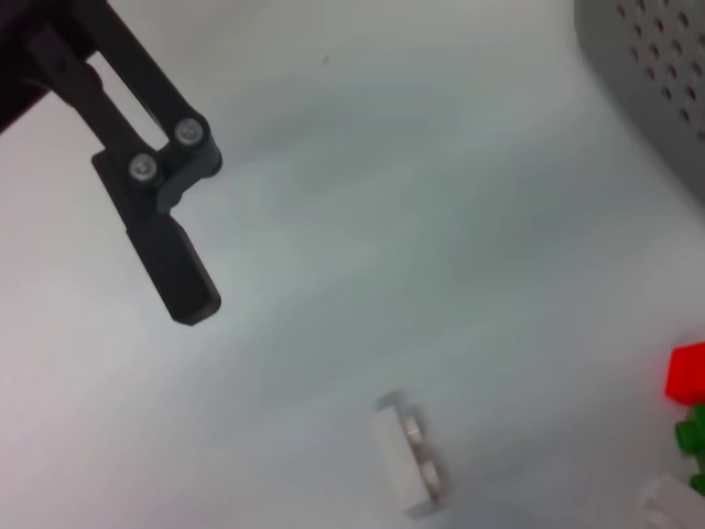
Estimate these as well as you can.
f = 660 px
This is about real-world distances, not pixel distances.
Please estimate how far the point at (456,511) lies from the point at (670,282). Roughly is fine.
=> around 0.11 metres
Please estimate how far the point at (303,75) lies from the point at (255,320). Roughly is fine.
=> around 0.12 metres
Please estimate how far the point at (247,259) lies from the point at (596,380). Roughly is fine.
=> around 0.14 metres
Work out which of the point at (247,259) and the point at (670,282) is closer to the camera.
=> the point at (670,282)
